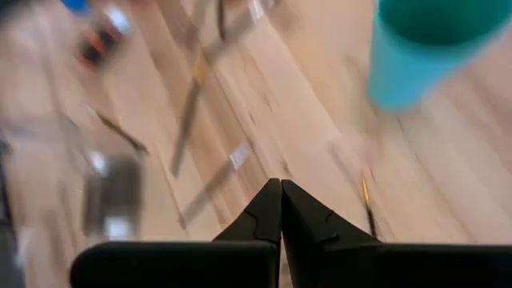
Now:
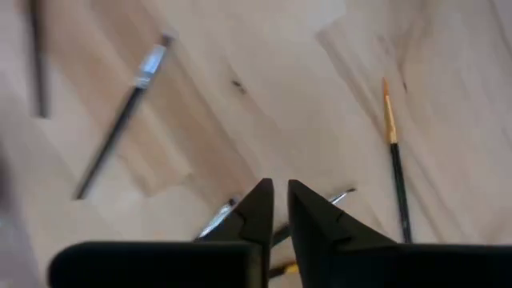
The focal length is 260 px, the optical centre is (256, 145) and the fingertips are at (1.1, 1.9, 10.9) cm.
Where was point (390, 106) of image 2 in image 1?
[364, 184]
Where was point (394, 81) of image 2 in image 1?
[367, 173]
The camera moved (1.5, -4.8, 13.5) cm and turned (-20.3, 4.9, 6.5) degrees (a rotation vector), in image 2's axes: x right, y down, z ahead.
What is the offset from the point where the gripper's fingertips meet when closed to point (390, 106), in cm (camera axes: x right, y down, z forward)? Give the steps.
Same point in image 1: (364, 184)
Lens distortion: small
With the camera's turn undone = (364, 184) rotated by (20.3, -4.9, -6.5) degrees = (339, 80)
Shift in x = 339 - 390 = -51 px
Pixels from centre = 339 - 256 = 83 px
Depth = (focal length * move right - pixels from centre * move ahead) / shift = (260 * 1.5 - 83 * 13.5) / (-51) = (390 - 1120.5) / (-51) = -730.5 / (-51) = 14.3 cm
Right of the camera = (x - centre x) * depth / focal length = (390 - 256) * 14.3 / 260 = 7.4 cm
Down from the camera = (y - centre y) * depth / focal length = (106 - 145) * 14.3 / 260 = -2.1 cm
From the fingertips = (right, down, depth) - fingertips = (7.4, -2.1, 14.3) - (1.1, 1.9, 10.9) = (6.3, -4.0, 3.4) cm
If I closed now, would that point be between the fingertips? no
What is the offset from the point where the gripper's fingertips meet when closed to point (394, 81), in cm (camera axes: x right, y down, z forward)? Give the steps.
Same point in image 1: (367, 173)
Lens distortion: small
With the camera's turn undone = (367, 173) rotated by (20.3, -4.9, -6.5) degrees = (342, 68)
Shift in x = 342 - 394 = -52 px
Pixels from centre = 342 - 256 = 86 px
Depth = (focal length * move right - pixels from centre * move ahead) / shift = (260 * 1.5 - 86 * 13.5) / (-52) = (390 - 1161) / (-52) = -771 / (-52) = 14.8 cm
Right of the camera = (x - centre x) * depth / focal length = (394 - 256) * 14.8 / 260 = 7.9 cm
Down from the camera = (y - centre y) * depth / focal length = (81 - 145) * 14.8 / 260 = -3.6 cm
From the fingertips = (right, down, depth) - fingertips = (7.9, -3.6, 14.8) - (1.1, 1.9, 10.9) = (6.8, -5.5, 3.9) cm
If I closed now, would that point be between the fingertips? no
